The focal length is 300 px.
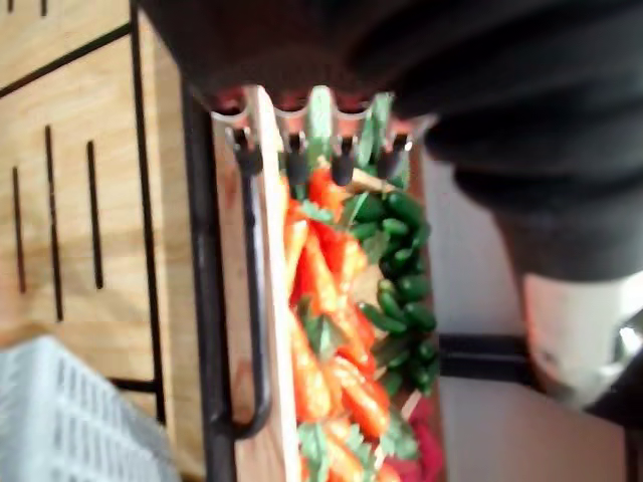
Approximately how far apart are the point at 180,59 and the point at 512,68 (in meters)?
0.07

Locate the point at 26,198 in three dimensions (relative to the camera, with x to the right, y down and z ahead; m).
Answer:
(-0.229, -0.039, 0.229)

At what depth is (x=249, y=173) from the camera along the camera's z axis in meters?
0.14

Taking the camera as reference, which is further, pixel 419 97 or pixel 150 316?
pixel 150 316

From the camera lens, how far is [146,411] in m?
0.19

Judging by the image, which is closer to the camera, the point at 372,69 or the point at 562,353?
the point at 372,69

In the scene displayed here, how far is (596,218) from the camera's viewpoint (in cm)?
9.1

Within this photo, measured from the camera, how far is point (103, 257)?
0.675 ft

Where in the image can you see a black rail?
[252, 302]

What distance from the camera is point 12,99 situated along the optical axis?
0.23m

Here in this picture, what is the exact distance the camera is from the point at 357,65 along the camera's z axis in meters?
0.06

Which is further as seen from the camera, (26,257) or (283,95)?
(26,257)

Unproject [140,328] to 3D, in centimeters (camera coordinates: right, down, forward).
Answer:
(-12.0, 5.0, 19.3)

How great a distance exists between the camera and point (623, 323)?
0.17 meters

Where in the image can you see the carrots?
(322,302)

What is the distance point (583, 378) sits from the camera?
0.21 metres

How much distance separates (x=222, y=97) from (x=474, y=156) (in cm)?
6.9

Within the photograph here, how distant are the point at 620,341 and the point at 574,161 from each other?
0.18m

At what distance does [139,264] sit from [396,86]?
7.65 inches
